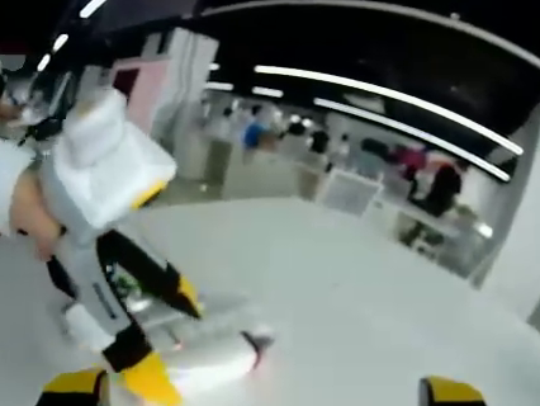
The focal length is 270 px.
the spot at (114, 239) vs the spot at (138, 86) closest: The spot at (114, 239).
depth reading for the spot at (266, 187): 2.774 metres.
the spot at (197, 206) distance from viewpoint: 0.722 metres.
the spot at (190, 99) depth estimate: 3.447 metres.
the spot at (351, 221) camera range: 1.054 metres.
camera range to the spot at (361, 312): 0.423 metres.
